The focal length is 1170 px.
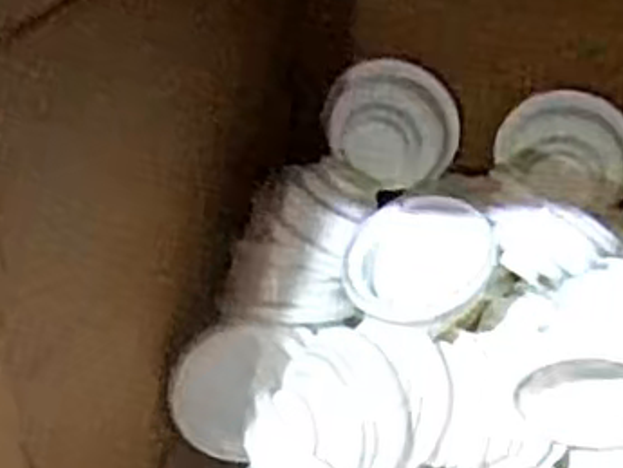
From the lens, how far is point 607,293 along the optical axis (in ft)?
1.916

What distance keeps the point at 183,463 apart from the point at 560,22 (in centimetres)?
32.5

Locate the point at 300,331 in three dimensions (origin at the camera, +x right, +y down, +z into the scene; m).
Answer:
(-0.006, 0.053, 0.631)

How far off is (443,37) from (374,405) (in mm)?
222

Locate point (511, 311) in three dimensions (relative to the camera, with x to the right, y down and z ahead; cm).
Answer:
(11.3, 4.4, 64.9)

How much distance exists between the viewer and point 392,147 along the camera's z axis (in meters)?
0.681

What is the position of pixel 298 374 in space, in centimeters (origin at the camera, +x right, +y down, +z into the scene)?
(-0.6, 7.1, 58.5)

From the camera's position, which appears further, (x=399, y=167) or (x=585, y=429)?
(x=399, y=167)

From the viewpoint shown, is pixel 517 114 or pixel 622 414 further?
pixel 517 114

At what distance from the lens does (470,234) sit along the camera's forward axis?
615 millimetres

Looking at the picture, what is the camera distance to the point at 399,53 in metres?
0.675

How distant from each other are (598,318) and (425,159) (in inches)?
6.08

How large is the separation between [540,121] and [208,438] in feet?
0.841

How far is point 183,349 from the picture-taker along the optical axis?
2.121 ft

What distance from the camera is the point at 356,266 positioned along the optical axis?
2.081ft

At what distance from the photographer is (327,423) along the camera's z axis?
58.1 centimetres

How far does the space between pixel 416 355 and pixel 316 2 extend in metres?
0.206

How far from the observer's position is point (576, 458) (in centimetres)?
64.2

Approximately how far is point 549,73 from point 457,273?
0.133m

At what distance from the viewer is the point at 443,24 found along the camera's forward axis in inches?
26.19

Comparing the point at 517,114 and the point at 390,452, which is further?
the point at 517,114
